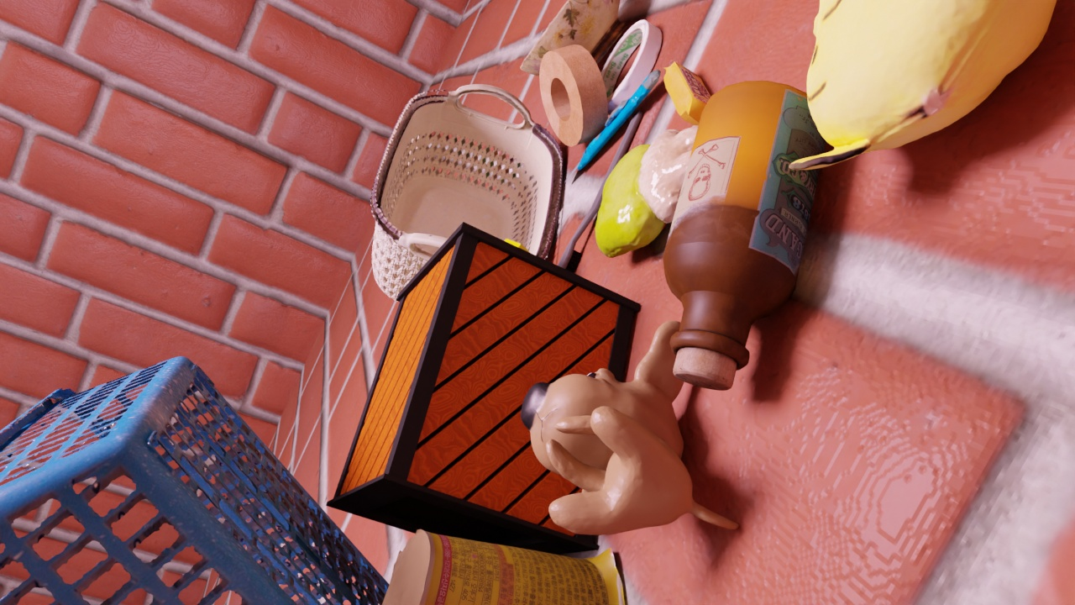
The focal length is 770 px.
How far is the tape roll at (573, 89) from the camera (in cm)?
76.0
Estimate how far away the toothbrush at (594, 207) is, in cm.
68.7
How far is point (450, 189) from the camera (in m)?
0.739
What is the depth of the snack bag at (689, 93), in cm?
58.0
